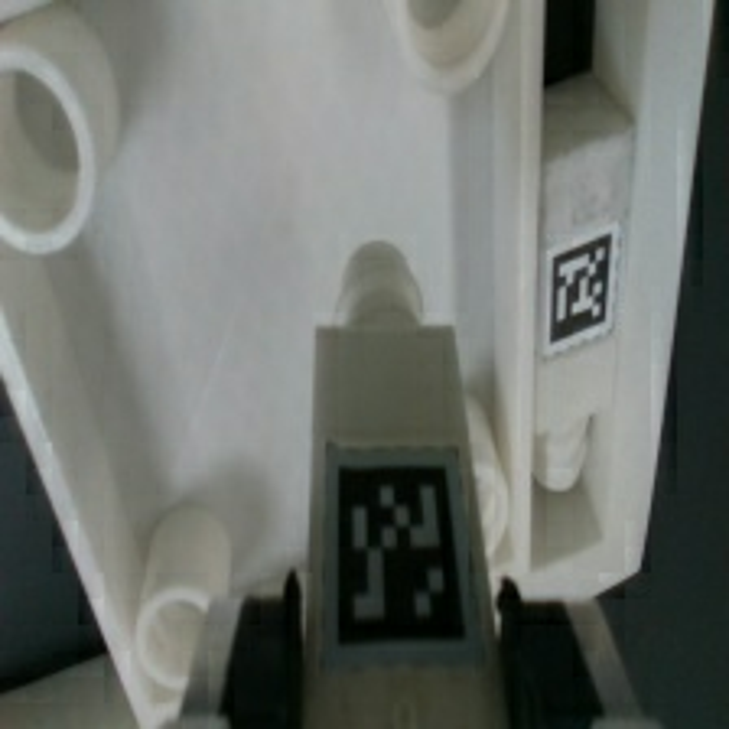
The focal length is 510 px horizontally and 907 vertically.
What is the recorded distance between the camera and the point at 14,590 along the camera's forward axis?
0.701 feet

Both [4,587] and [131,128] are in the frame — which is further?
[4,587]

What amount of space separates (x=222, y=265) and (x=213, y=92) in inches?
1.34

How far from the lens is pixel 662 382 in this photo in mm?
196

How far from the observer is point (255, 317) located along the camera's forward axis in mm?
189

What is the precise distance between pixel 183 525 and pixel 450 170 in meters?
0.13

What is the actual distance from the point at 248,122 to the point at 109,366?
0.07 m

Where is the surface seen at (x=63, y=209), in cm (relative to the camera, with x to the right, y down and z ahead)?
(-8.6, -2.4, 14.5)

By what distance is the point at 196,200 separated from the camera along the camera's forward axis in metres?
0.17

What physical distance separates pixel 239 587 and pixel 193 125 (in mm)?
119

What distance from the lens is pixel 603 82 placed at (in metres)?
0.17

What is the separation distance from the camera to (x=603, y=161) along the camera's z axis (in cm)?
16.4

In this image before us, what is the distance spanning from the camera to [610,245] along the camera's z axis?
6.87 inches

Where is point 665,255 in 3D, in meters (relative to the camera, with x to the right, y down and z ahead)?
(0.102, -0.020, 0.177)

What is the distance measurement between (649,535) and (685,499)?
2.0cm

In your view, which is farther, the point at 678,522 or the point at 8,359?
the point at 678,522

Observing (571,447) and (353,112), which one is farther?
(571,447)

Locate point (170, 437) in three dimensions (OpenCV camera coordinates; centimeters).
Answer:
(-7.7, 1.7, 20.0)

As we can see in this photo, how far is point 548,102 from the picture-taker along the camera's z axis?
174mm

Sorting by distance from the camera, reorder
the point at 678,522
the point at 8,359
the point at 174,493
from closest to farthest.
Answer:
the point at 8,359
the point at 174,493
the point at 678,522

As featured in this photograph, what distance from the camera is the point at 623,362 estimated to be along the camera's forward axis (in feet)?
0.62

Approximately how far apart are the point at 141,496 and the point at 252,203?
84 mm

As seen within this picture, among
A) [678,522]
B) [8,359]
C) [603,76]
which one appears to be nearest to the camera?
[8,359]
